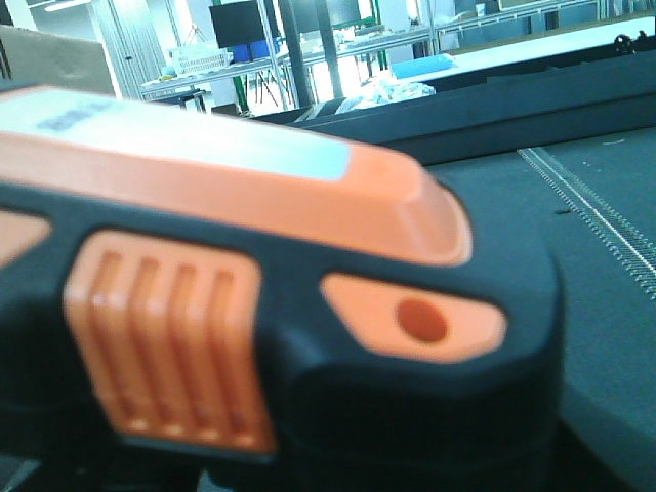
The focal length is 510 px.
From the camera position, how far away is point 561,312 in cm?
6.3

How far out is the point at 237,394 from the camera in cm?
6.3

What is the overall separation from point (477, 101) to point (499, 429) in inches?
24.58

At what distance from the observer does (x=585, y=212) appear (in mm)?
443

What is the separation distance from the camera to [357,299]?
6.3 centimetres

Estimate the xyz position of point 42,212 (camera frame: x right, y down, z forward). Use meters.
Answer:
(-0.037, -0.002, 0.066)

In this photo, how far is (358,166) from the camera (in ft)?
0.262

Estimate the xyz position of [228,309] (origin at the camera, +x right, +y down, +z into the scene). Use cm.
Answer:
(-1.2, 1.0, 6.1)

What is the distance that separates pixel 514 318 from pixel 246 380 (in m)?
0.033

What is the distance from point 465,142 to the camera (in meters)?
0.660

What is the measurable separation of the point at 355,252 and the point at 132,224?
0.097 ft

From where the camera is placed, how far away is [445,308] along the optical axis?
0.063 metres

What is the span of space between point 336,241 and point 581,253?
14.40 inches

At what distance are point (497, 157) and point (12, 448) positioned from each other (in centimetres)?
64.0

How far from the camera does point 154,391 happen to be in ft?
0.214

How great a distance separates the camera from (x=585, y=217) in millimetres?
435

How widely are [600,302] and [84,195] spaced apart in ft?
1.083

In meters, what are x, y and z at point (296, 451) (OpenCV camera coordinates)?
(-0.005, 0.031, 0.072)
